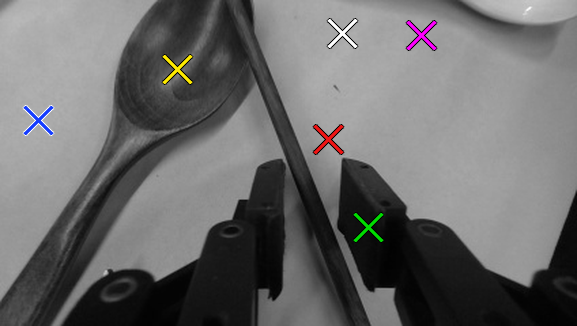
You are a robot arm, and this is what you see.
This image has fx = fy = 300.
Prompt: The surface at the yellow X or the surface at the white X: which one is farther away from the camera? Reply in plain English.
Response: Seen from the camera, of the surface at the yellow X and the surface at the white X the further one is the surface at the white X.

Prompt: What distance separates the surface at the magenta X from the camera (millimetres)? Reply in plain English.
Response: The distance from the camera to the surface at the magenta X is 139 millimetres.

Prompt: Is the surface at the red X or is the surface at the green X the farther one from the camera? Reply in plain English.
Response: Of the pair the surface at the red X and the surface at the green X, the one farther out is the surface at the red X.

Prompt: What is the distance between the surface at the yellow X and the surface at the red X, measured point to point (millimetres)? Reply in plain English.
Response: The surface at the red X lies at a distance from the surface at the yellow X of about 63 millimetres.

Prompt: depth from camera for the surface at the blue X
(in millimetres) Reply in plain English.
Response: The range from the camera to the surface at the blue X is 105 millimetres.

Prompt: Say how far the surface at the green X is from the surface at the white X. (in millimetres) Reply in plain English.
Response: The distance from the surface at the green X to the surface at the white X is 95 millimetres.

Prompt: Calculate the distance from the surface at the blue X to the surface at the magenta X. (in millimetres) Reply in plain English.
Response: The distance of the surface at the blue X from the surface at the magenta X is about 163 millimetres.

